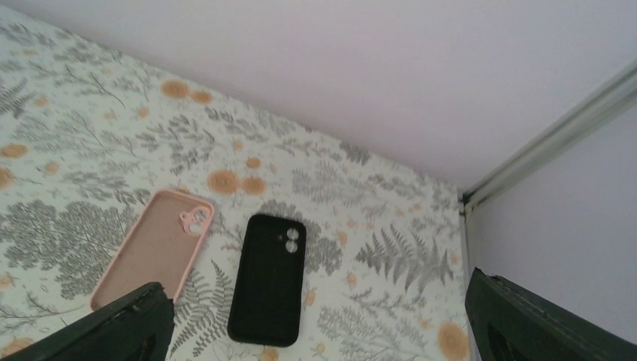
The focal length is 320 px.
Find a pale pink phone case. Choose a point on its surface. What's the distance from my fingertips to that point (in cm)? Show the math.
Where the fingertips would meet: at (326, 298), depth ≈ 9.5 cm
Pale pink phone case: at (160, 247), depth ≈ 36.0 cm
Forward = object depth - fingertip depth = 36.0 - 9.5 = 26.5 cm
Right of the fingertips ≈ -18.1 cm
Down from the fingertips ≈ 3.8 cm
Total distance = sqrt(forward^2 + right^2 + down^2) = sqrt(26.5^2 + (-18.1)^2 + 3.8^2) = 32.3 cm
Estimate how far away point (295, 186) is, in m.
0.468
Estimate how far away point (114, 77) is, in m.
0.469
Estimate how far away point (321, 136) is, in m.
0.541
